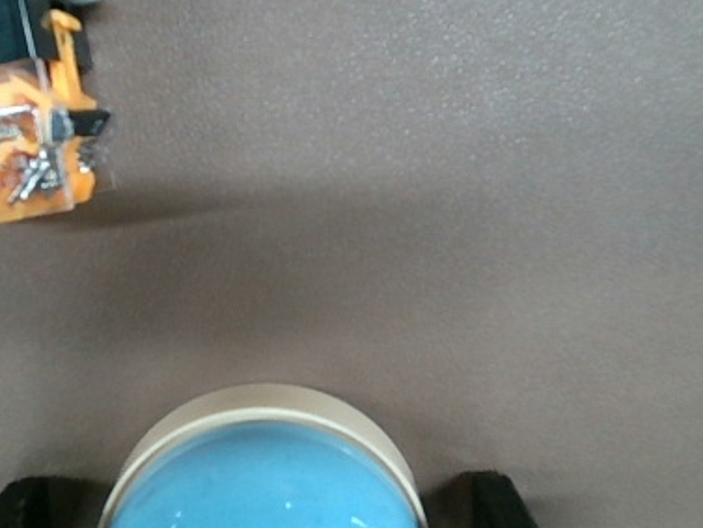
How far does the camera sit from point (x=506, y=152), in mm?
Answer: 137 mm
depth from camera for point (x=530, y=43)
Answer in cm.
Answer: 13.4 cm
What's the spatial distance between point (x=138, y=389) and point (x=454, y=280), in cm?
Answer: 6.4 cm
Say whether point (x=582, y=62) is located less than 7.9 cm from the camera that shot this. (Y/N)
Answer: N
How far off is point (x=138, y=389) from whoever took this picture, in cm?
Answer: 13.9 cm
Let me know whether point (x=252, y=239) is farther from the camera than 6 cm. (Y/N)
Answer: Y
